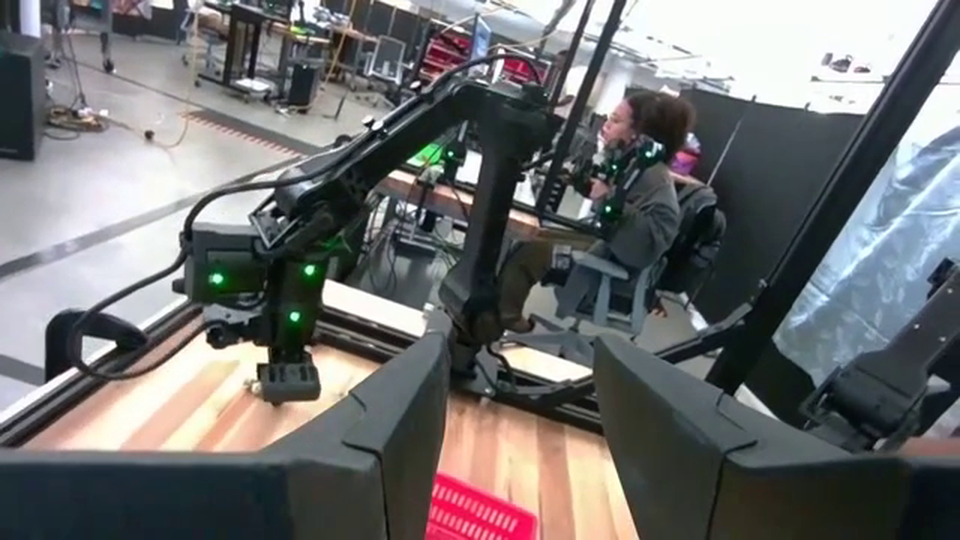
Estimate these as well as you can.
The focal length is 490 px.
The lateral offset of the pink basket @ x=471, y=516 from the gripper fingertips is two centimetres left.
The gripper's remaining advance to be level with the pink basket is twenty-eight centimetres.
